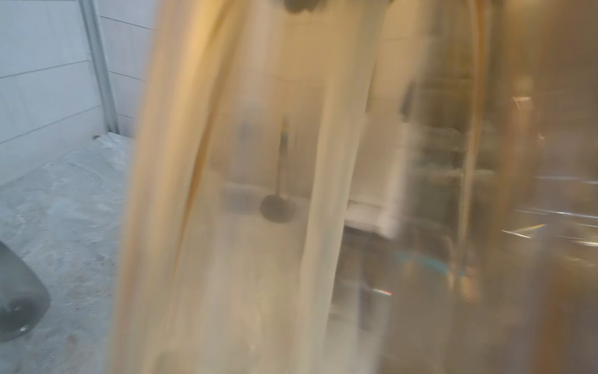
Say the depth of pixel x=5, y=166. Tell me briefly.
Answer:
The distance between the lens and pixel x=5, y=166 is 60.1 cm.
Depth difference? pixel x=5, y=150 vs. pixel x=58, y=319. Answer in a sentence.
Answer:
Along the depth axis, pixel x=5, y=150 lies beyond pixel x=58, y=319 by 20.1 cm.
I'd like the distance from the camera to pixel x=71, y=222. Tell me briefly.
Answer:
The depth of pixel x=71, y=222 is 53.0 cm.
